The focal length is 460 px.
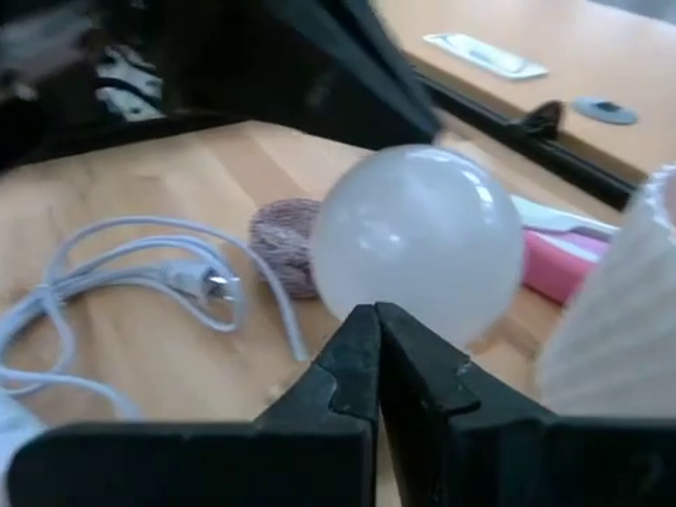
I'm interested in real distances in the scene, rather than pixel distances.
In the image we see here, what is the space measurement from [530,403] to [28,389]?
233mm

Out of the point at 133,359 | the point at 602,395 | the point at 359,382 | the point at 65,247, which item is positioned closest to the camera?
the point at 359,382

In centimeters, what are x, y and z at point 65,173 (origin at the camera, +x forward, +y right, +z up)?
(35.7, -21.6, 6.3)

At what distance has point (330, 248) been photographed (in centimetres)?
12.9

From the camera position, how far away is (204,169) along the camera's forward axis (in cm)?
37.7

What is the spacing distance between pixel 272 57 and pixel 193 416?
168 millimetres

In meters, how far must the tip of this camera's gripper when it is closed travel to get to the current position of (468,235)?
0.03

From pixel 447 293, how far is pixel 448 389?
0.06m

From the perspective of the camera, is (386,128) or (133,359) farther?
(133,359)

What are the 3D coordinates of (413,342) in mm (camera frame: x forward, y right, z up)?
(81, 13, -16)

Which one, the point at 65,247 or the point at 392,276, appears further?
the point at 65,247

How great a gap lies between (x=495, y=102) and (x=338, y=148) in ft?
0.78

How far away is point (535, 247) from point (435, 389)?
251 mm

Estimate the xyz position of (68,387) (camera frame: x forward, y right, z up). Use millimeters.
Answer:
(219, -131, -65)

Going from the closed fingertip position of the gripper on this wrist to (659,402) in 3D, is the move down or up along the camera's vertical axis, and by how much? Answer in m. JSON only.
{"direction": "down", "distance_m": 0.035}

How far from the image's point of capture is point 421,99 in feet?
0.42

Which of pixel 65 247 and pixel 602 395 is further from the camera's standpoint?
pixel 65 247

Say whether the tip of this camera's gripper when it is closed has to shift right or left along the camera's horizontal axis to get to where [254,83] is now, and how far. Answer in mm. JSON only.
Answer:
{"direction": "left", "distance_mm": 34}

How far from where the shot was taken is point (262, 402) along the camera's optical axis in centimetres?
22.3

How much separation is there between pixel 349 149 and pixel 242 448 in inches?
15.95

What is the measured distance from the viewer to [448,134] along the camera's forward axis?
46.2 cm

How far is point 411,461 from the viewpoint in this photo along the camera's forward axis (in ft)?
0.25

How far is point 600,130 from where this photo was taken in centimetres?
50.3

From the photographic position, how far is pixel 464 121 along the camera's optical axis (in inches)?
19.07

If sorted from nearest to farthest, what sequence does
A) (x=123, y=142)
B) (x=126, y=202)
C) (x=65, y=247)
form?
(x=65, y=247), (x=126, y=202), (x=123, y=142)

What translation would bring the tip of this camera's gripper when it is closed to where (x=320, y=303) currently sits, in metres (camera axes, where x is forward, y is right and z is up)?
(0.167, -0.021, -0.012)

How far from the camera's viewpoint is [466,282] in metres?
0.12
